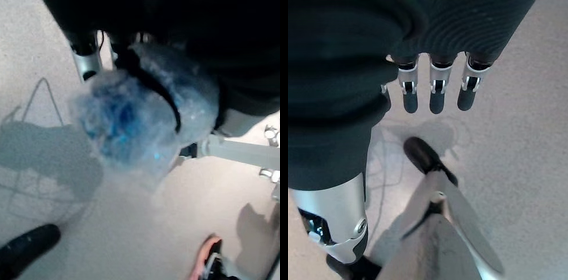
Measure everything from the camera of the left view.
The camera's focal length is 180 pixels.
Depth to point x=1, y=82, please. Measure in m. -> 0.388m
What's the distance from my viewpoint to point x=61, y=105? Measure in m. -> 0.445m
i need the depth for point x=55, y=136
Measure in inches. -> 17.4in
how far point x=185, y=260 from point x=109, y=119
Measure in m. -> 0.869m
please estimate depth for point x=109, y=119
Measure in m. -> 0.101m
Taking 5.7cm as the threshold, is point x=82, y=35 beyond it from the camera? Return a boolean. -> true
